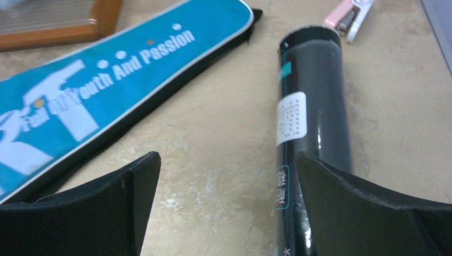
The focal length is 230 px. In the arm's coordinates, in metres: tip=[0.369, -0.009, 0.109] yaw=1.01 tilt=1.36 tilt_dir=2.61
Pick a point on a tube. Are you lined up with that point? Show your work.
Tube: at (313, 125)
Going straight down, the gripper lands at: (244, 189)
Error right in the picture ≈ 0.064 m
Error up in the picture ≈ 0.035 m
Picture right, in the arm's axes = (cos(yaw), sin(yaw)) = (cos(1.01), sin(1.01)) = (0.532, 0.847)
Picture up, in the arm's axes = (-sin(yaw), cos(yaw)) = (-0.847, 0.532)
Move = error right · picture right + error up · picture up = 0.064 · (0.532, 0.847) + 0.035 · (-0.847, 0.532) = (0.004, 0.073) m
Target = tip + move = (0.369, -0.009) + (0.004, 0.073) = (0.373, 0.064) m
Length of the move = √(0.004² + 0.073²) = 0.073 m
Lined up (within 0.02 m)? 0.073 ≥ 0.02, so no
